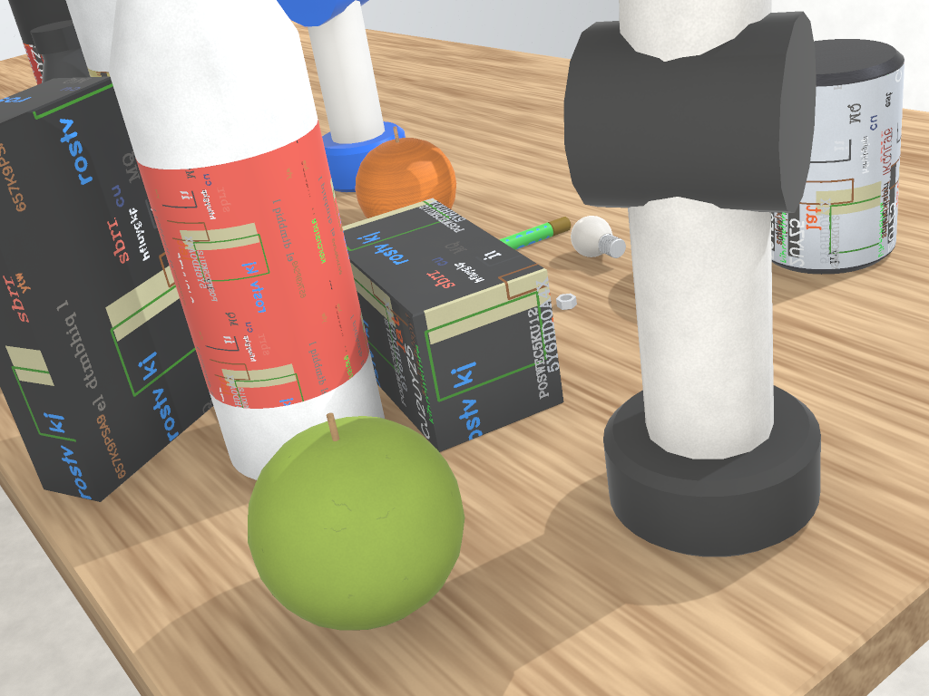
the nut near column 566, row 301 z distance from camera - 22.9 inches
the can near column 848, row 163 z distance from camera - 21.2 inches
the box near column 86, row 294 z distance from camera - 18.3 inches
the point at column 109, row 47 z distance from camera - 22.1 inches
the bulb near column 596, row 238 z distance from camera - 24.4 inches
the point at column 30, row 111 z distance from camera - 17.0 inches
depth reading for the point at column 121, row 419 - 19.3 inches
